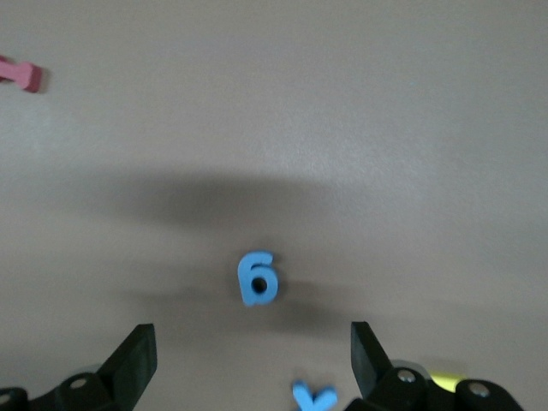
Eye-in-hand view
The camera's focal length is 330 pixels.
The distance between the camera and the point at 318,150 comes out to 0.21 m.
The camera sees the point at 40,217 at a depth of 0.21 m.
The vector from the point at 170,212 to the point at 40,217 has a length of 0.09 m.
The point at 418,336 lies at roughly 0.22 m from the camera.
